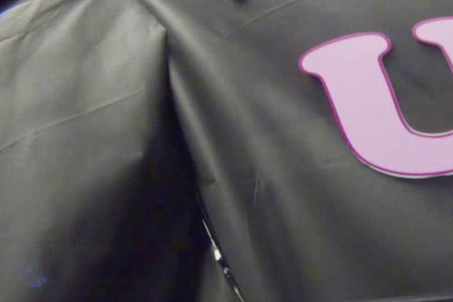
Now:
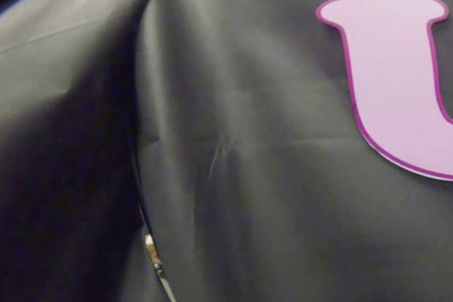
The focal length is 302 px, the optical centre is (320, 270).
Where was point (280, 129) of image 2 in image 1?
[306, 162]
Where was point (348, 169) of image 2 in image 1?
[355, 181]
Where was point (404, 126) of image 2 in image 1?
[383, 147]
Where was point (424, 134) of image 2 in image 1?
[397, 146]
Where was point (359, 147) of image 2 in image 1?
[355, 165]
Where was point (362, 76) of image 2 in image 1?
[348, 119]
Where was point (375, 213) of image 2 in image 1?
[378, 206]
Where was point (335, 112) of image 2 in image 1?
[338, 146]
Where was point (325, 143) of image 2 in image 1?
[336, 166]
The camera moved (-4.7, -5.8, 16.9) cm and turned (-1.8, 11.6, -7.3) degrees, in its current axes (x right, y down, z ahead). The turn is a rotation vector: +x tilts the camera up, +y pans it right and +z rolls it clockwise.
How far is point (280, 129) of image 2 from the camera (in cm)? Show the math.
In image 1: (306, 162)
Lens distortion: too large to triangulate
Depth by eye: about 28.4 cm
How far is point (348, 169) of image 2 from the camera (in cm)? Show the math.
In image 1: (355, 181)
Lens distortion: too large to triangulate
Depth by eye: about 30.1 cm
